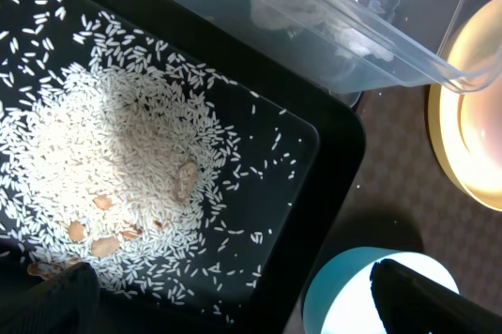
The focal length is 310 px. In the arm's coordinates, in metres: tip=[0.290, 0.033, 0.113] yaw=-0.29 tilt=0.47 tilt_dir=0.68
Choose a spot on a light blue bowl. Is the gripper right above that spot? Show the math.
Light blue bowl: pixel (330, 305)
Going straight down, the gripper lands at: (182, 206)
Gap right in the picture ~ 0.099 m
Gap up in the picture ~ -0.069 m
Picture right, in the arm's axes = (cos(yaw), sin(yaw)) = (cos(-0.29), sin(-0.29)) = (0.958, -0.286)
Picture up, in the arm's axes = (-sin(yaw), cos(yaw)) = (0.286, 0.958)
Move = gap right * picture right + gap up * picture up = 0.099 * (0.958, -0.286) + (-0.069) * (0.286, 0.958) = (0.075, -0.094) m
Goal = tip + move = (0.290, 0.033) + (0.075, -0.094) = (0.365, -0.061) m
Length of the move = sqrt(0.075**2 + (-0.094)**2) = 0.120 m
Lined up (within 0.02 m)? 0.120 >= 0.02, so no
